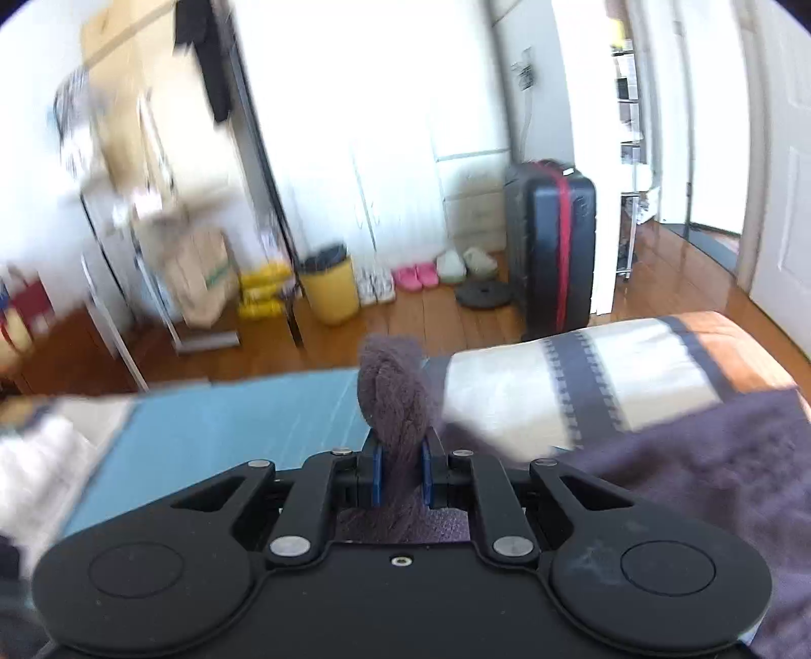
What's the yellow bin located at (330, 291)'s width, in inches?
Maybe 7.8 in.

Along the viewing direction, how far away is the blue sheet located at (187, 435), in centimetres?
The depth is 46.3 cm.

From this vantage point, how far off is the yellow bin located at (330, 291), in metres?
The depth is 1.455 m.

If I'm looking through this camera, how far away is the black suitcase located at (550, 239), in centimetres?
94.1 cm.

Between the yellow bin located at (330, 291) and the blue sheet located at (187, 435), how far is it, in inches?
roughly 41.6 in

